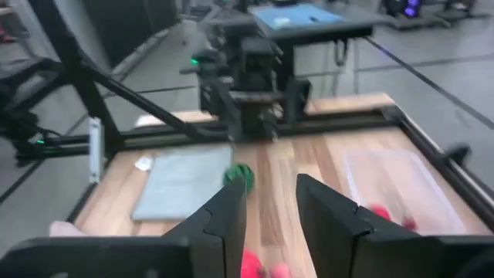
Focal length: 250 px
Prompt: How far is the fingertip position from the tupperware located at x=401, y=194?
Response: That's about 446 mm.

